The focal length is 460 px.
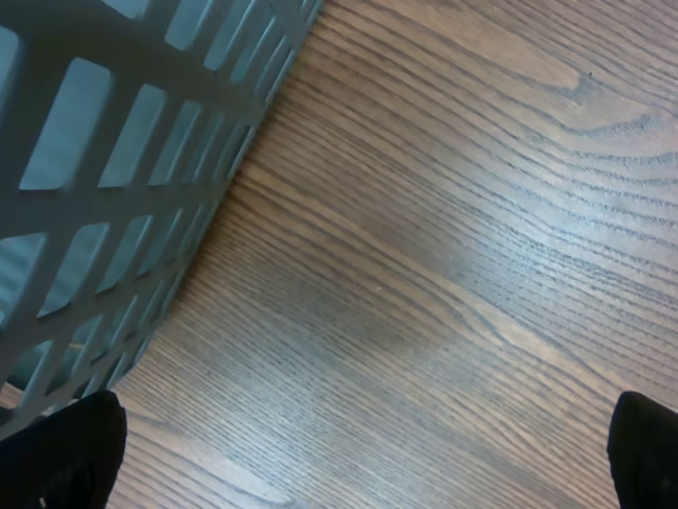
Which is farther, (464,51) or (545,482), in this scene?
(545,482)

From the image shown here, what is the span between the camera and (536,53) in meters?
0.224

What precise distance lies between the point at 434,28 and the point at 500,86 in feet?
0.147

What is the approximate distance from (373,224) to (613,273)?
0.128 meters

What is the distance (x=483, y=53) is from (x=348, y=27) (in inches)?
2.78

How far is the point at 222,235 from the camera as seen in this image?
26.1cm

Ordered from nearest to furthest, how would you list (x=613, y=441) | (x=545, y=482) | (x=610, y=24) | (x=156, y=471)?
(x=613, y=441) < (x=610, y=24) < (x=545, y=482) < (x=156, y=471)

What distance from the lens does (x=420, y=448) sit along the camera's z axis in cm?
26.0

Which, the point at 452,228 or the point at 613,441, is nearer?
the point at 613,441

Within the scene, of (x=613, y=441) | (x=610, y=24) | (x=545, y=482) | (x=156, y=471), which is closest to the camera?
(x=613, y=441)

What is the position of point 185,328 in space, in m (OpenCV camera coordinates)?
(-0.090, 0.043, 0.273)

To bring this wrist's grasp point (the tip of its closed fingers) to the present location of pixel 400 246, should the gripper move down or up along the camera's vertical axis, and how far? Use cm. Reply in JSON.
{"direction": "up", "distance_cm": 3.8}

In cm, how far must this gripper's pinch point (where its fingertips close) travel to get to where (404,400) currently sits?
17.3

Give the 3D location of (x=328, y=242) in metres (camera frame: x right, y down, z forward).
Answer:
(-0.006, -0.007, 0.253)

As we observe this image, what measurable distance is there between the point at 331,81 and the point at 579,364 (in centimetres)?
20.1

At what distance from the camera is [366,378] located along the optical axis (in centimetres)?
26.0

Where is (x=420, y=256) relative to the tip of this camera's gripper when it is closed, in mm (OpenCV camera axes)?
(40, -33, 151)

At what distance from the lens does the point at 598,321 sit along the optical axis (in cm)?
23.6

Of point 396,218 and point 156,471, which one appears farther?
point 156,471

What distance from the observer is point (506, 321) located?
244 millimetres

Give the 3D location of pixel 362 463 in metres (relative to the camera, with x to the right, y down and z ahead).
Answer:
(0.014, 0.122, 0.267)

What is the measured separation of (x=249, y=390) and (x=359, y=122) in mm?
165

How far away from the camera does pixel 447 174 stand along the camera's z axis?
0.239m

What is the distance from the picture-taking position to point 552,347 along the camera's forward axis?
0.241m

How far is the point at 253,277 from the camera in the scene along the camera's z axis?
26.2cm

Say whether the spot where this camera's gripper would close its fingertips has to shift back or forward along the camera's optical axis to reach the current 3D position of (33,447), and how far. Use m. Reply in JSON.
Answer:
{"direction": "back", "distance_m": 0.022}

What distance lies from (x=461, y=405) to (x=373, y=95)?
6.90 inches
